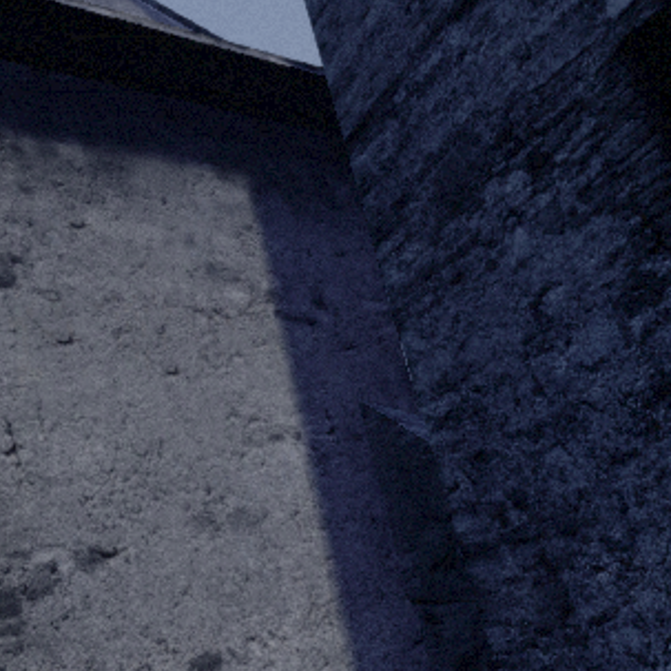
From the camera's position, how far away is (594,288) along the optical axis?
2.83 metres

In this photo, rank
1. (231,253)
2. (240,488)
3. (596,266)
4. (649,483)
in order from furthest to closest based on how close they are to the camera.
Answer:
(231,253) → (240,488) → (596,266) → (649,483)

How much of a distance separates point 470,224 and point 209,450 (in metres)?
1.79

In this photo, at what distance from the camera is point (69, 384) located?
352 cm

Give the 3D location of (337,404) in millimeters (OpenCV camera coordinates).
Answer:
(9, 424, 4384)

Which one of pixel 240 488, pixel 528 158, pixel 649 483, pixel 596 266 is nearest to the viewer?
pixel 649 483

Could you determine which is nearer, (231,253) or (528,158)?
(528,158)

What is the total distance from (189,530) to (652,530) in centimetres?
212

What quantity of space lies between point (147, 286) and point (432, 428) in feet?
5.83

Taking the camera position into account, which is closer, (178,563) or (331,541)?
(178,563)

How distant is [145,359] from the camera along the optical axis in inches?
150

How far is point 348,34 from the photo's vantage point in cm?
424

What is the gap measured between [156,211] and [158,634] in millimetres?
2356

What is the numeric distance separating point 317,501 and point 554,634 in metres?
1.49

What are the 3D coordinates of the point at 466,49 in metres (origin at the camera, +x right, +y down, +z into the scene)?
(0.63, -1.39, 3.44)

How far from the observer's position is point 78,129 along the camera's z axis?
419 centimetres

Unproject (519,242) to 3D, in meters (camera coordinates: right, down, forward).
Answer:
(0.81, -0.41, 3.15)

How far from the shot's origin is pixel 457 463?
135 inches

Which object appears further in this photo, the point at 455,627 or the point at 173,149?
the point at 173,149

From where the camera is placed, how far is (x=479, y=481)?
10.8 feet

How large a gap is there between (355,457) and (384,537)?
0.49 meters

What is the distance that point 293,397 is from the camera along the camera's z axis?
4.23m

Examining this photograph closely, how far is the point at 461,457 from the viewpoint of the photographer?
340cm
